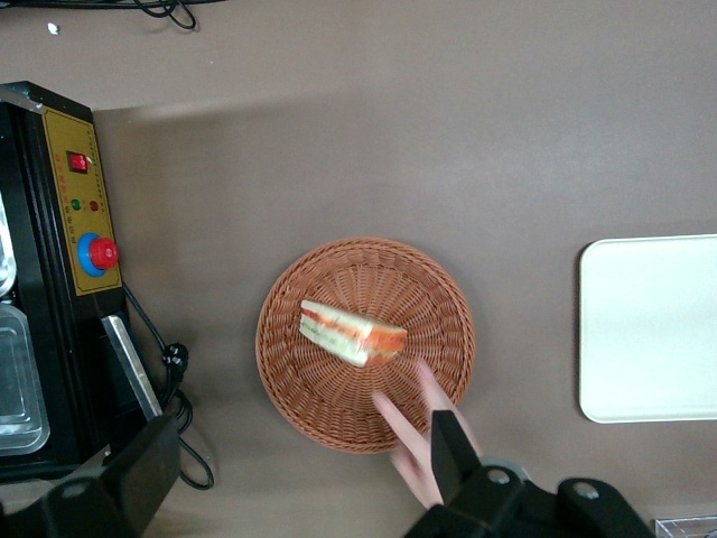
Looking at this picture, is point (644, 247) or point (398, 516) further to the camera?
point (398, 516)

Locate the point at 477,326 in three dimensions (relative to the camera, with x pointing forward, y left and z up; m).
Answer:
(0.624, -0.167, -0.075)

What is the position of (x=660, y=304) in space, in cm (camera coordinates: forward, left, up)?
(60.9, -42.2, -4.2)

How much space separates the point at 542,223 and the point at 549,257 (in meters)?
0.048

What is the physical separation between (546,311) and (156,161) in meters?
0.596

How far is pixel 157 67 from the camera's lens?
606 millimetres

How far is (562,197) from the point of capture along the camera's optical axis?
0.602 m

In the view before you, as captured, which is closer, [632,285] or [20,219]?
[20,219]

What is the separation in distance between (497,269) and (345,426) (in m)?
0.309

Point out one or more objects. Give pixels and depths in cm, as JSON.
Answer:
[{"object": "tray", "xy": [650, 331], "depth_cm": 61.3}, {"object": "sandwich", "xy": [350, 333], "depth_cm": 54.6}, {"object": "basket", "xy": [303, 392], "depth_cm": 61.6}]

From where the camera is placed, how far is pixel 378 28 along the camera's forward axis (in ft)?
1.935

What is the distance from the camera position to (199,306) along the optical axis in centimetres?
63.7

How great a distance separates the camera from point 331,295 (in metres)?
0.614

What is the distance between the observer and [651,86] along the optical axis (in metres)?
0.583

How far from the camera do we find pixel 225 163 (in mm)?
615

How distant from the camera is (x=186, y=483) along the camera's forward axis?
66.5 cm

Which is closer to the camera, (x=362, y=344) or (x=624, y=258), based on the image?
(x=362, y=344)

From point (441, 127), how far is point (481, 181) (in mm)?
92
